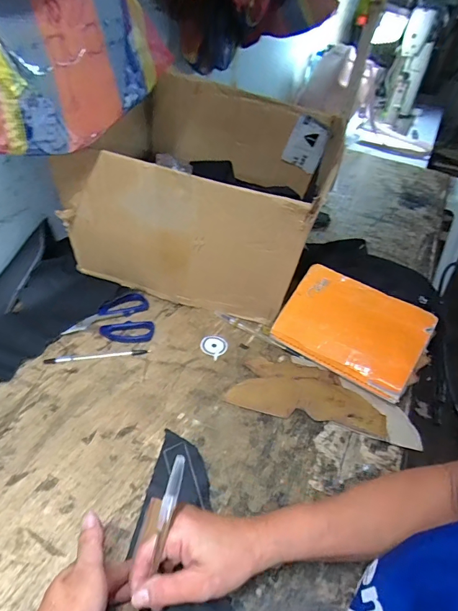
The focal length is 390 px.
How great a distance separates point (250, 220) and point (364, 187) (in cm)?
71.9

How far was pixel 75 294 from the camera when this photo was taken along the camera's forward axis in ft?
2.081

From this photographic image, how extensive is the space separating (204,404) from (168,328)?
0.147 metres

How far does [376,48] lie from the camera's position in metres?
1.384

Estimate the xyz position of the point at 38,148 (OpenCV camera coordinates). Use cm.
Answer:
(-19.1, -15.7, 38.7)

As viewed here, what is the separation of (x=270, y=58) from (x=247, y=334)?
1020mm

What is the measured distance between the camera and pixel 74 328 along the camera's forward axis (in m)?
0.574

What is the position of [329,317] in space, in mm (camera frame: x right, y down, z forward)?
(152, 18, 582)

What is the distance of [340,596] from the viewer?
0.357 metres

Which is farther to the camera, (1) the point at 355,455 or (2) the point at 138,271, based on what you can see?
(2) the point at 138,271

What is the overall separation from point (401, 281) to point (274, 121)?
14.34 inches

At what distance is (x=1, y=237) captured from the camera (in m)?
0.588

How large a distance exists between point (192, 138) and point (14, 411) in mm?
571

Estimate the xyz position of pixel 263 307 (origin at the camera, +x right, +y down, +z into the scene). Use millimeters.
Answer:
(54, 2, 607)

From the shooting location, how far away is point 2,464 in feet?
1.379

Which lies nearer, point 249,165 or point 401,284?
point 401,284

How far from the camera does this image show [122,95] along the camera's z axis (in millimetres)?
463

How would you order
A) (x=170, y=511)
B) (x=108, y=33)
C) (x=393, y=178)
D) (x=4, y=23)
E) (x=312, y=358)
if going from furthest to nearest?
(x=393, y=178) → (x=312, y=358) → (x=108, y=33) → (x=4, y=23) → (x=170, y=511)

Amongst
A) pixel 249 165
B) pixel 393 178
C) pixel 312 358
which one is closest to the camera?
pixel 312 358

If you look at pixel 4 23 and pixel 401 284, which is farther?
pixel 401 284

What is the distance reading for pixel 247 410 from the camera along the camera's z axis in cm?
50.1

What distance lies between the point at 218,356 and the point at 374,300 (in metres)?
0.246

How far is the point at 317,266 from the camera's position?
2.023 ft
